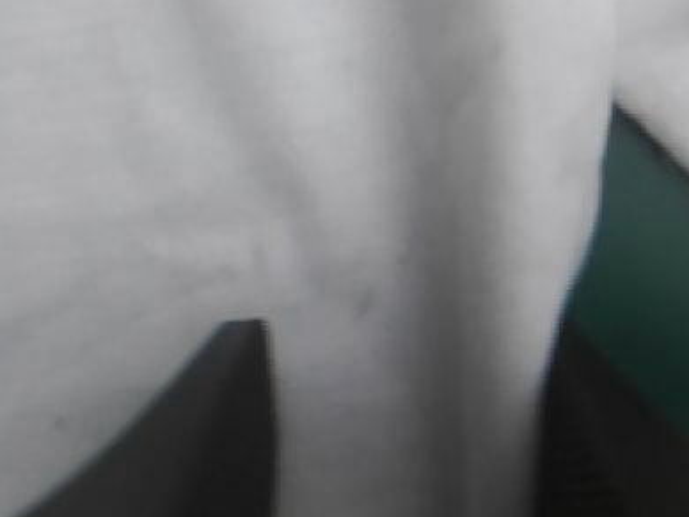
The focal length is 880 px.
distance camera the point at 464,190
Around 11.0 cm.
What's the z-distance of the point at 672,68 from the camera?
11.3 cm.
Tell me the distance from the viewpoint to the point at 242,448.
It's 10.2 cm away.
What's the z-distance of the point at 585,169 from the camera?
Somewhere near 11.0 cm.
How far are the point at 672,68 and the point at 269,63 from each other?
Straight line: 5.3 cm.
